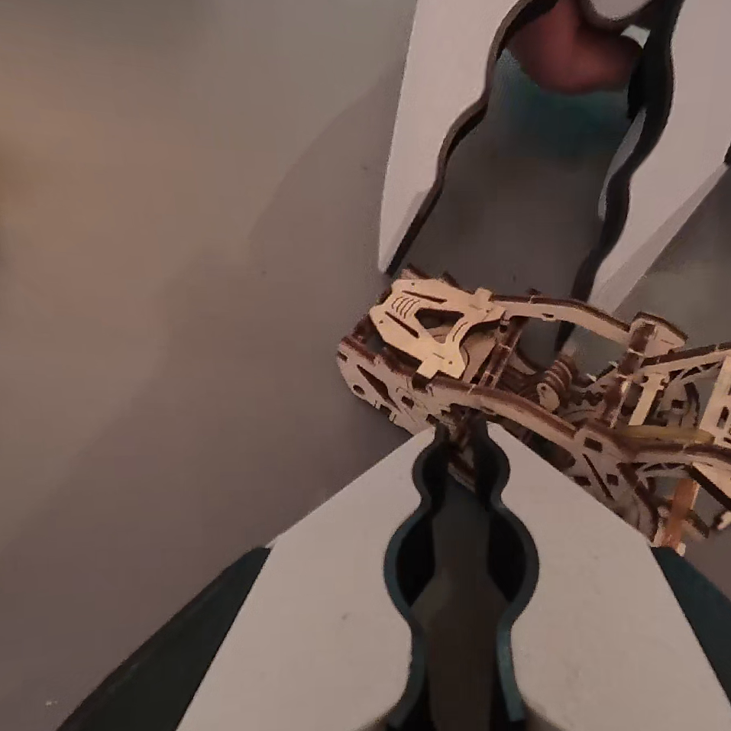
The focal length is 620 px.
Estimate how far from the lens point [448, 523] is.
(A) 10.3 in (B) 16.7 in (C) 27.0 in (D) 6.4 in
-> (D)
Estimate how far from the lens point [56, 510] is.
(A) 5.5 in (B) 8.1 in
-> (A)
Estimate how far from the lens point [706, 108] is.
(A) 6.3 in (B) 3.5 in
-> (A)
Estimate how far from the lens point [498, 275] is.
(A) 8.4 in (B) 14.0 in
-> (A)
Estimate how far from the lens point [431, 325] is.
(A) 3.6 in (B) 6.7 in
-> (B)
